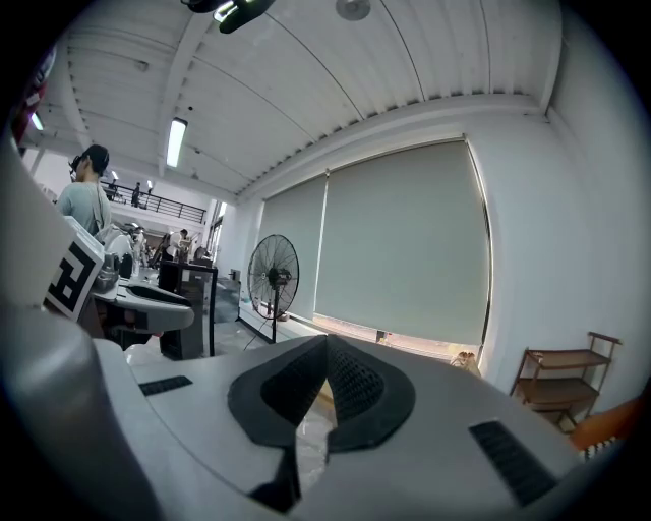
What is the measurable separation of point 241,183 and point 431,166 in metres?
3.626

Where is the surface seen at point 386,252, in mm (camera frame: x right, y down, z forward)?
(547, -57, 1432)

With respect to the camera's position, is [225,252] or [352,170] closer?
[352,170]

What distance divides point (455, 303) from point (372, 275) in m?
0.778

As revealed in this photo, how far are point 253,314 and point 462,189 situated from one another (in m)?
3.212

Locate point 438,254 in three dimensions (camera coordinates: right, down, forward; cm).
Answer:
(93.1, -3.3, 114.4)

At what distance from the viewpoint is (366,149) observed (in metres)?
1.584

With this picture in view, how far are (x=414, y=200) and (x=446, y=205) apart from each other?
0.297 meters

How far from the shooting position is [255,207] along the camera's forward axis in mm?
2988

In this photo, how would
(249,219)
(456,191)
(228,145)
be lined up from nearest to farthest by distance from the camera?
(456,191) < (228,145) < (249,219)

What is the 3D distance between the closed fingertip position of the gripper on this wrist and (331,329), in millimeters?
1856

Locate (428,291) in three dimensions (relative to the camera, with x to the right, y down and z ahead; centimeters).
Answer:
(84.1, 27.8, 115.4)

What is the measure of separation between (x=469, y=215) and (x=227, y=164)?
363.8cm

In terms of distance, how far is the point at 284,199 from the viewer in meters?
2.618

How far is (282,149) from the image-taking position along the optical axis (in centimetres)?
203.7

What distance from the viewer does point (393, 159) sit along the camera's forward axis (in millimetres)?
1497

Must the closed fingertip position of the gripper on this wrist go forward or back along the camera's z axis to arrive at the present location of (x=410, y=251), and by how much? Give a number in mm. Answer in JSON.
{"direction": "forward", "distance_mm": 1188}

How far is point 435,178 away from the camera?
1.209 meters

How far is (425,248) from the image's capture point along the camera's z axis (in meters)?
1.219

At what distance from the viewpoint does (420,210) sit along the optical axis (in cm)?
127.9

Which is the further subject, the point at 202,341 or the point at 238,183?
the point at 238,183

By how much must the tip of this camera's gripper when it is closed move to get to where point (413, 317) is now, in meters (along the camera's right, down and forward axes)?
(0.739, 0.464, 1.086)

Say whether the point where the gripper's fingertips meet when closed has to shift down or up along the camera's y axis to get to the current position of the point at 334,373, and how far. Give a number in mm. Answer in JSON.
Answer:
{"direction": "down", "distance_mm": 29}

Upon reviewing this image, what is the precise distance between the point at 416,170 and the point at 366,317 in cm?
159.5

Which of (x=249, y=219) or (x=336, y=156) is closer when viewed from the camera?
(x=336, y=156)

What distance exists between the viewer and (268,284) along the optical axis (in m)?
1.415

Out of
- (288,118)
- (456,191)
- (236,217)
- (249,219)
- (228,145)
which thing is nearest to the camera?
(456,191)
